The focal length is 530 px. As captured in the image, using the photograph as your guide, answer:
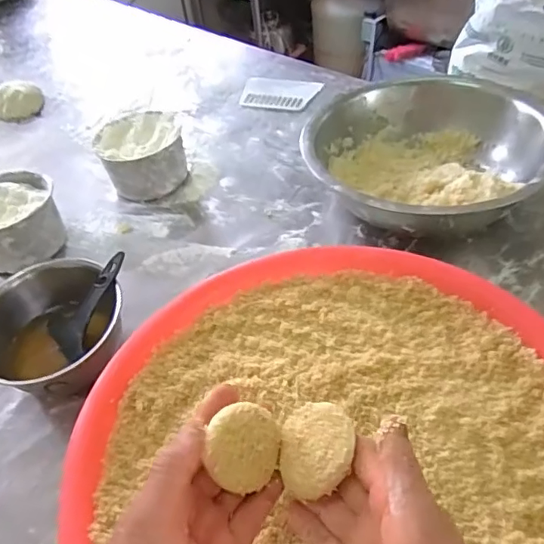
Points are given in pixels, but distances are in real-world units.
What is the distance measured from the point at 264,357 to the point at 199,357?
0.065 m

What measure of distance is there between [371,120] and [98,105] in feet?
1.960

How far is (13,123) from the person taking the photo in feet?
3.698

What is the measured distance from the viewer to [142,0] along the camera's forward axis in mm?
2347

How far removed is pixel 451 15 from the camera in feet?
6.338

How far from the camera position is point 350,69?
95.05 inches

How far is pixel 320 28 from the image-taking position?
7.924 ft

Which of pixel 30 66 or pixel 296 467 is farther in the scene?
pixel 30 66

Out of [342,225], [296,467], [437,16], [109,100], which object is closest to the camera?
[296,467]

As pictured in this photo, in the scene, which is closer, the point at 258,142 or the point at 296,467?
the point at 296,467

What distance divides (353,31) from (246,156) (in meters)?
1.668

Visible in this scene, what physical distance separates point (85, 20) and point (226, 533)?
149.9 centimetres

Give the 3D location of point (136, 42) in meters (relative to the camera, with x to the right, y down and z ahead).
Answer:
(-0.341, -0.576, 1.331)

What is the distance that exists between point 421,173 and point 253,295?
0.398 metres

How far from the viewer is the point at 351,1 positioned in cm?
227.0

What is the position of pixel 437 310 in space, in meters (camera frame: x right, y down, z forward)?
(0.168, 0.039, 0.537)

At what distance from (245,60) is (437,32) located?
3.912 ft

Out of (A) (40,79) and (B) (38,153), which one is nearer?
(B) (38,153)

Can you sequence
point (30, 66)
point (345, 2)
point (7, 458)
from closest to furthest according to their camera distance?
point (7, 458) < point (30, 66) < point (345, 2)

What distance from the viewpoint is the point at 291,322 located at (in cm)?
53.5

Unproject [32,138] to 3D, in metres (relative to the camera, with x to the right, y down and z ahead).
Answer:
(-0.498, -0.277, 1.099)

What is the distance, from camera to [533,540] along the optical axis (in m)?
0.376

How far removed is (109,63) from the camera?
1264 millimetres
